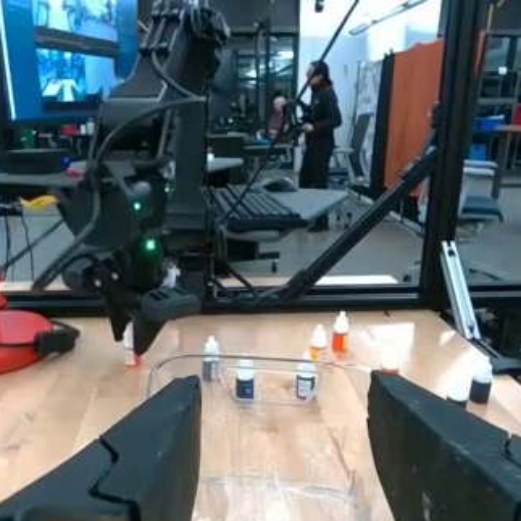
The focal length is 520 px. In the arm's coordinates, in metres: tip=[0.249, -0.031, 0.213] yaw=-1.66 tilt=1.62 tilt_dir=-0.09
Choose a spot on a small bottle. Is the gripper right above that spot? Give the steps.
Small bottle: at (247, 371)
Spot straight below the gripper: below the image
Gap right in the image ≈ 0.005 m
Gap up in the image ≈ 0.390 m
Image right, in the arm's axes = (cos(yaw), sin(yaw)) = (cos(-1.66), sin(-1.66)) = (-0.089, -0.996)
Image up, in the arm's axes = (-sin(yaw), cos(yaw)) = (0.996, -0.089)
Move = gap right × image right + gap up × image up = 0.005 × (-0.089, -0.996) + 0.390 × (0.996, -0.089) = (0.388, -0.040) m
Goal = tip + move = (0.249, -0.031) + (0.388, -0.040) = (0.637, -0.071) m
Length of the move = √(0.388² + (-0.040)²) = 0.390 m
Lined up (within 0.02 m)? 0.390 ≥ 0.02, so no
